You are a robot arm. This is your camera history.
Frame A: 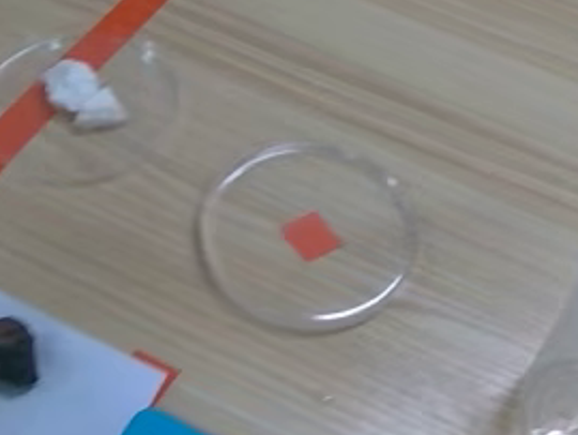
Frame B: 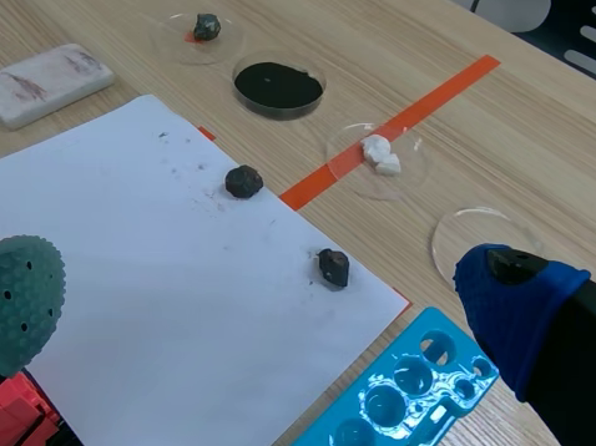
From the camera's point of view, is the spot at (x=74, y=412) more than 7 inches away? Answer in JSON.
{"estimate": true}
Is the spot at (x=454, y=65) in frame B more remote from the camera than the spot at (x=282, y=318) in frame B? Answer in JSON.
{"estimate": true}
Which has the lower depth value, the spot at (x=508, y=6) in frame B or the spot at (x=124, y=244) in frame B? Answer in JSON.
{"estimate": "spot at (x=124, y=244) in frame B"}
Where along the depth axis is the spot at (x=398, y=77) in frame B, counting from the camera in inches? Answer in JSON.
{"estimate_in": 19.8}
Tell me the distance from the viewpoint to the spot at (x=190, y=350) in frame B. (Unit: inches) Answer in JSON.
{"estimate_in": 12.2}
